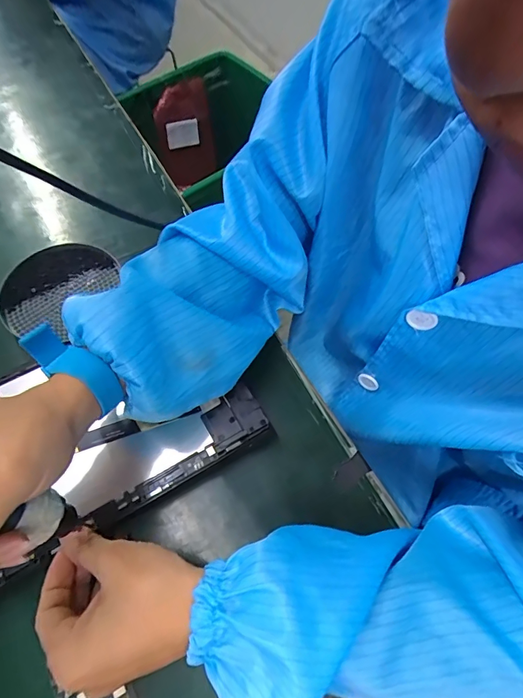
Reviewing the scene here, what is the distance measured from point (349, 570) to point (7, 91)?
0.63 m

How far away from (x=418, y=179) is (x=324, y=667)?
0.26 meters

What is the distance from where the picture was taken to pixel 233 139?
34.62 inches

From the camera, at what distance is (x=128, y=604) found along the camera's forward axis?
0.713 feet

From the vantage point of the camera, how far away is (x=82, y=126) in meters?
0.48

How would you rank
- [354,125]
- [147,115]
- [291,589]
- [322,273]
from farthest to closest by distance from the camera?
[147,115], [322,273], [354,125], [291,589]

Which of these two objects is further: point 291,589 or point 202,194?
point 202,194

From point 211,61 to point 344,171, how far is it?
61.1cm

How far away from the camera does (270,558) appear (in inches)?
8.67

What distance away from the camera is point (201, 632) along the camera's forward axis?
8.40 inches

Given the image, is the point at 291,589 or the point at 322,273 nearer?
the point at 291,589

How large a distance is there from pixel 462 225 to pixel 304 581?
0.697ft

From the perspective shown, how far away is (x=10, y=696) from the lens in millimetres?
260

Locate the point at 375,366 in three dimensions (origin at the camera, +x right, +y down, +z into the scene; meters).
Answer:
(0.097, 0.015, 0.347)

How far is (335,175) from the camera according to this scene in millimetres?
287

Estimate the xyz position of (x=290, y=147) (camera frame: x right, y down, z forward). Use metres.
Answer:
(0.021, -0.145, 0.294)

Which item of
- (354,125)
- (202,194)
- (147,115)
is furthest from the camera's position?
(147,115)

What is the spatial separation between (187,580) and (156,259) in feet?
0.70

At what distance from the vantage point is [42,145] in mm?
468

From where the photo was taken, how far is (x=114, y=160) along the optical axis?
48.5cm

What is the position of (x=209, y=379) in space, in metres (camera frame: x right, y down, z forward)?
(-0.037, 0.022, 0.290)

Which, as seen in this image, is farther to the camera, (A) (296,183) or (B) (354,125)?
(A) (296,183)

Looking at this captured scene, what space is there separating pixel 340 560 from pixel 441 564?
0.212ft
